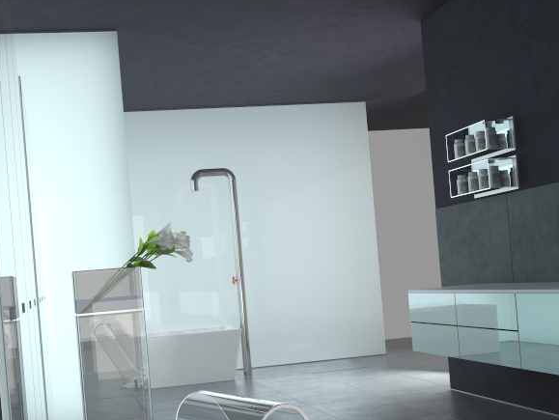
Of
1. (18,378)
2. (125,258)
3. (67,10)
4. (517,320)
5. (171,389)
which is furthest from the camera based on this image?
(171,389)

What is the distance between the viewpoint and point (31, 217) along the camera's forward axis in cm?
480

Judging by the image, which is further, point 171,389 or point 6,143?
point 171,389

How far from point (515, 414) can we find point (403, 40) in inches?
175

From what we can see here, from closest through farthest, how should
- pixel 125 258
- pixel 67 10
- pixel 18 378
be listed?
1. pixel 18 378
2. pixel 67 10
3. pixel 125 258

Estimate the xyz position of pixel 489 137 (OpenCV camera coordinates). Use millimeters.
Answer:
(1758, -598, 7372)

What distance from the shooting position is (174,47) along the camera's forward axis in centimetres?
911

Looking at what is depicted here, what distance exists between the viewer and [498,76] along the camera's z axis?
301 inches

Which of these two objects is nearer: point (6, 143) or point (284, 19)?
point (6, 143)

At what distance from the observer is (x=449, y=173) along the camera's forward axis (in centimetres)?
804

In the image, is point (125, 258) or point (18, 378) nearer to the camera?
point (18, 378)

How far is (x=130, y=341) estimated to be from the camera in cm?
725

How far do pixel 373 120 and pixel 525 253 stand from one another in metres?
7.74

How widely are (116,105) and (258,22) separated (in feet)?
5.29

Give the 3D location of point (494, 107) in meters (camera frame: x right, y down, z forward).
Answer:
(1.88, -0.89, 7.72)

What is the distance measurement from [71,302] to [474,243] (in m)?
3.82

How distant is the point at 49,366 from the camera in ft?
22.0

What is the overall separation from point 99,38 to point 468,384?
4.90 metres

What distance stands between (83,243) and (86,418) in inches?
68.0

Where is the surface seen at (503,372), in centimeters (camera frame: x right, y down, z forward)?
(202, 147, 777)

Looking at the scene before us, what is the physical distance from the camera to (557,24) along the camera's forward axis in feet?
22.2

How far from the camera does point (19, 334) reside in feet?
7.34

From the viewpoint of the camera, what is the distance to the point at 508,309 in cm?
617
